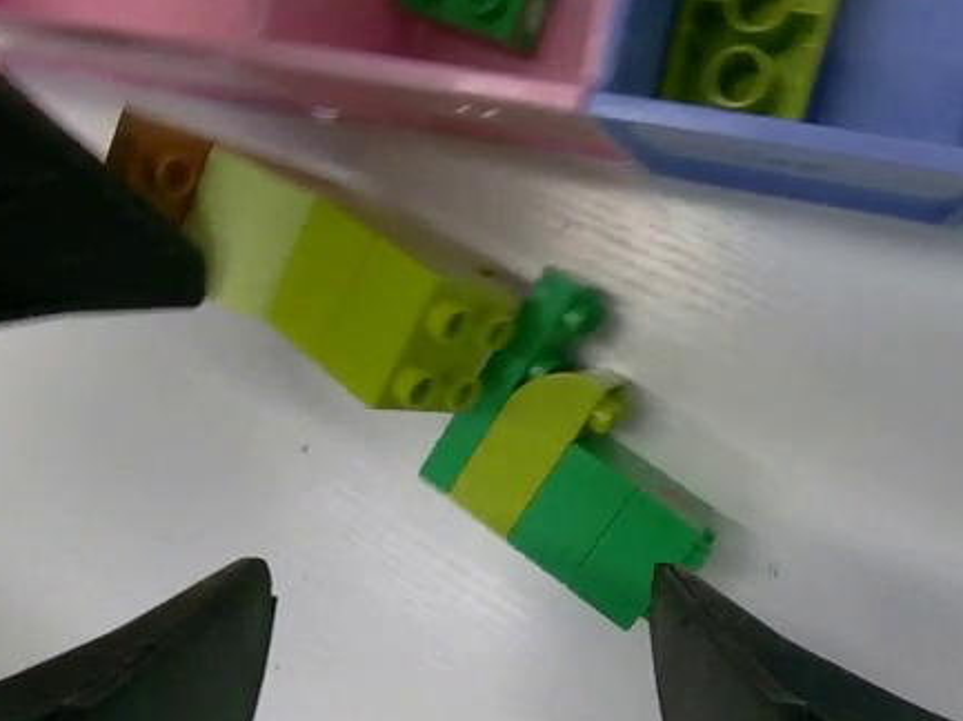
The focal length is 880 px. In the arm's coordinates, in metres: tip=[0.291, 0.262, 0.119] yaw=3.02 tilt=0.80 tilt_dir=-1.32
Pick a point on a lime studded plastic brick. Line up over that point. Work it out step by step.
Lime studded plastic brick: pixel (761, 1)
Where the gripper would land: (570, 508)
Offset right in the image ≈ 0.040 m
Offset up in the image ≈ 0.116 m
Image right, in the arm's axes = (cos(yaw), sin(yaw)) = (cos(3.02), sin(3.02)) = (-0.993, 0.121)
Image up, in the arm's axes = (-sin(yaw), cos(yaw)) = (-0.121, -0.993)
Move = offset right × image right + offset up × image up = 0.040 × (-0.993, 0.121) + 0.116 × (-0.121, -0.993) = (-0.054, -0.110) m
Target = tip + move = (0.291, 0.262) + (-0.054, -0.110) = (0.237, 0.152) m
Length of the move = √((-0.054)² + (-0.110)²) = 0.123 m
Lined up before moving (within 0.02 m)? 0.123 ≥ 0.02, so no
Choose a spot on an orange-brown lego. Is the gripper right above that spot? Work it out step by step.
Orange-brown lego: pixel (152, 156)
Where the gripper would land: (570, 508)
Offset right in the image ≈ -0.074 m
Offset up in the image ≈ 0.078 m
Image right, in the arm's axes = (cos(yaw), sin(yaw)) = (cos(3.02), sin(3.02)) = (-0.993, 0.121)
Image up, in the arm's axes = (-sin(yaw), cos(yaw)) = (-0.121, -0.993)
Move = offset right × image right + offset up × image up = -0.074 × (-0.993, 0.121) + 0.078 × (-0.121, -0.993) = (0.064, -0.086) m
Target = tip + move = (0.291, 0.262) + (0.064, -0.086) = (0.355, 0.176) m
Length of the move = √(0.064² + (-0.086)²) = 0.107 m
Lined up (within 0.02 m)? 0.107 ≥ 0.02, so no
